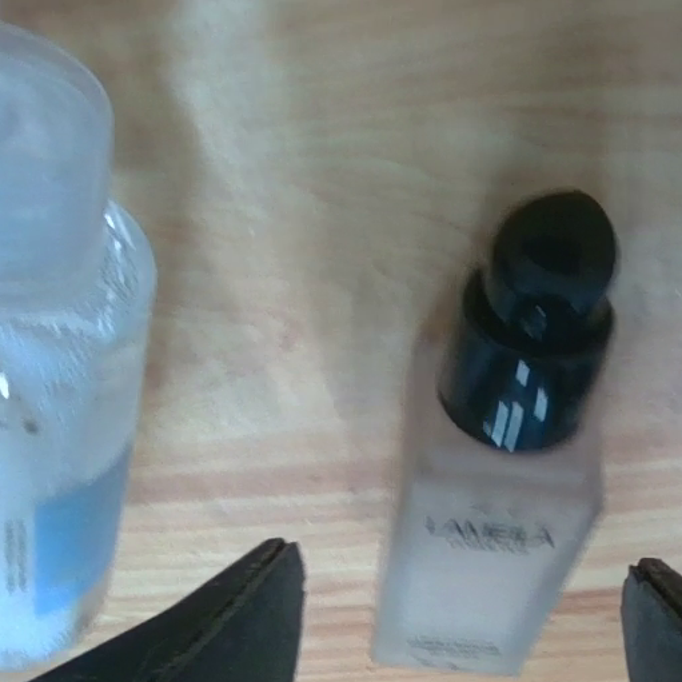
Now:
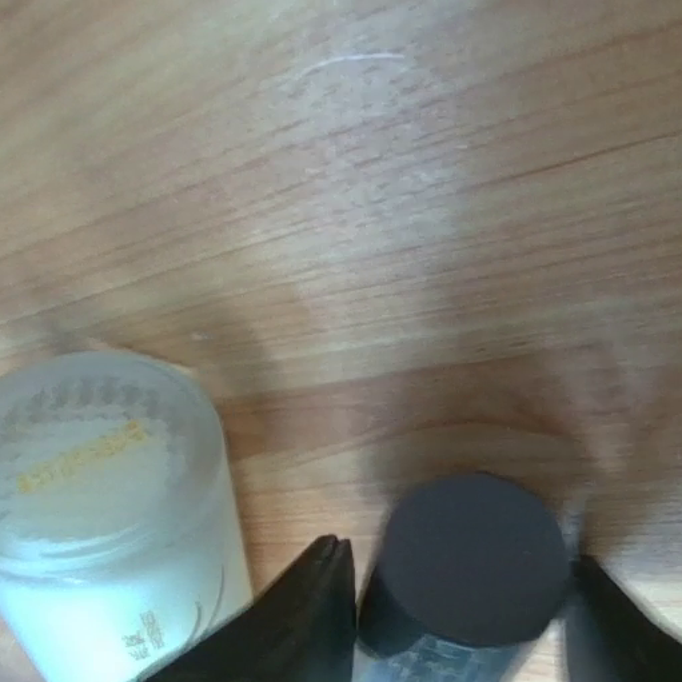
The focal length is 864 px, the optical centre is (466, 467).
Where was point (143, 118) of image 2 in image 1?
out of view
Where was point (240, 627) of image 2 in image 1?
on the gripper
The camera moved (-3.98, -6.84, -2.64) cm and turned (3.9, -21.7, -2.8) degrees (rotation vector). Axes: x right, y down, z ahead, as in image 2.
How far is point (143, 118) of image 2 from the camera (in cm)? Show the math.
Same point in image 1: out of view, so can't triangulate
Depth ≈ 10.8 cm
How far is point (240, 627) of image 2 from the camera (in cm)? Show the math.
Same point in image 1: it moves with the camera, so can't triangulate
Depth ≈ 10.5 cm
